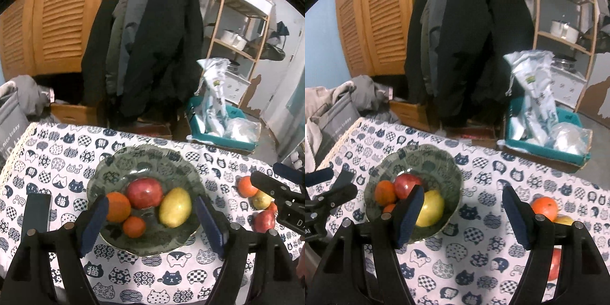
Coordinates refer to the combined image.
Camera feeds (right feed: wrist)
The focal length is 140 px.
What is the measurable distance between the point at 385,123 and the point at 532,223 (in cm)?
54.2

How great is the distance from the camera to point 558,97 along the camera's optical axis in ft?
1.744

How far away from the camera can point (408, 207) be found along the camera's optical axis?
3.39 inches

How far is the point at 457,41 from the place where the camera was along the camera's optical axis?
0.364 m

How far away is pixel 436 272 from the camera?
203 mm

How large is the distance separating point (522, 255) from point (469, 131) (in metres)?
0.684

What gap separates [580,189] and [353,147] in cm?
75.5

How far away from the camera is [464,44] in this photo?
14.57 inches

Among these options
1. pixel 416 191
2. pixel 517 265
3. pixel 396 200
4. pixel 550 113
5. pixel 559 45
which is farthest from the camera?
pixel 559 45

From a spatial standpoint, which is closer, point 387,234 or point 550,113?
point 387,234

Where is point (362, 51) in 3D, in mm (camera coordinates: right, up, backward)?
(-621, 645, -604)

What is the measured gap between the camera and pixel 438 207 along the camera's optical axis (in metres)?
0.256

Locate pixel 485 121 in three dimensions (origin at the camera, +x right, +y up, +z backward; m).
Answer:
(0.147, 0.164, -0.744)

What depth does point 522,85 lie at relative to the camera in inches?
15.42

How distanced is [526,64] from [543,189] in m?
0.377

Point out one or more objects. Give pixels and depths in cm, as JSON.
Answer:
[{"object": "cat-print tablecloth", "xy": [481, 237], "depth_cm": 25.1}, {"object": "loose orange", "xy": [544, 207], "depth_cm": 24.3}, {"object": "fruit-filled bowl", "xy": [431, 162], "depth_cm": 39.1}]

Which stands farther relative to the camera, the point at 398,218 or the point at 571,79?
the point at 571,79

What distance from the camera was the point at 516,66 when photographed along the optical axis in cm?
36.1
